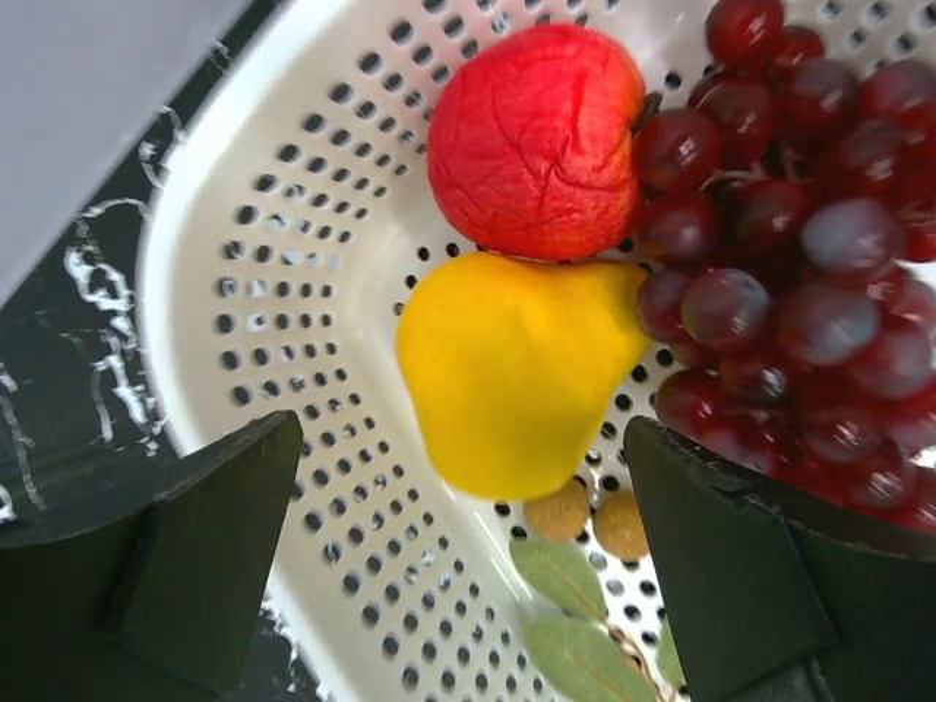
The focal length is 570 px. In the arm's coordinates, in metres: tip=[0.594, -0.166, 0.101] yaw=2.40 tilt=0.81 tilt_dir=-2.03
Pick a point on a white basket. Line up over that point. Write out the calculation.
White basket: pixel (297, 230)
Spot straight below the gripper: (482, 416)
Gap right in the image ≈ -0.070 m
Gap up in the image ≈ 0.056 m
Image right, in the arm's axes = (cos(yaw), sin(yaw)) = (cos(2.40), sin(2.40)) = (-0.737, 0.675)
Image up, in the arm's axes = (-sin(yaw), cos(yaw)) = (-0.675, -0.737)
Move = gap right × image right + gap up × image up = -0.070 × (-0.737, 0.675) + 0.056 × (-0.675, -0.737) = (0.014, -0.089) m
New position = tip + move = (0.594, -0.166) + (0.014, -0.089) = (0.608, -0.255) m
Length of the move = √(0.014² + (-0.089)²) = 0.090 m
Lined up already (within 0.02 m)? 0.090 ≥ 0.02, so no
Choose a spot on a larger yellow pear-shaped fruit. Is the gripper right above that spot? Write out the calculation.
Larger yellow pear-shaped fruit: pixel (515, 350)
Spot straight below the gripper: (482, 416)
Gap right in the image ≈ 0.009 m
Gap up in the image ≈ 0.019 m
Image right, in the arm's axes = (cos(yaw), sin(yaw)) = (cos(2.40), sin(2.40)) = (-0.737, 0.675)
Image up, in the arm's axes = (-sin(yaw), cos(yaw)) = (-0.675, -0.737)
Move = gap right × image right + gap up × image up = 0.009 × (-0.737, 0.675) + 0.019 × (-0.675, -0.737) = (-0.019, -0.008) m
New position = tip + move = (0.594, -0.166) + (-0.019, -0.008) = (0.575, -0.174) m
Length of the move = √((-0.019)² + (-0.008)²) = 0.021 m
Lined up (within 0.02 m)? 0.021 ≥ 0.02, so no
